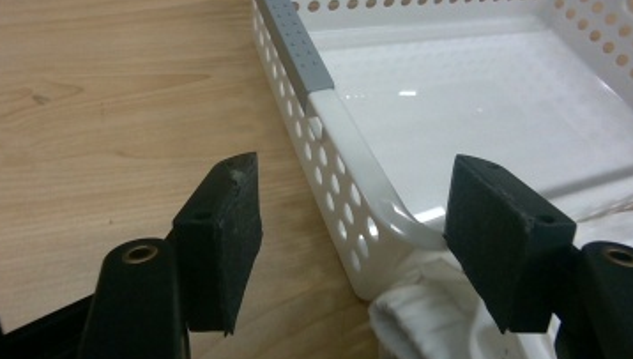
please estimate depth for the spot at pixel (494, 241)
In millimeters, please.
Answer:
83 millimeters.
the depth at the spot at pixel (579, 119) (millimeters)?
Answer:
273 millimeters.
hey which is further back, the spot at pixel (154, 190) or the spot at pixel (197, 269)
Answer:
The spot at pixel (154, 190).
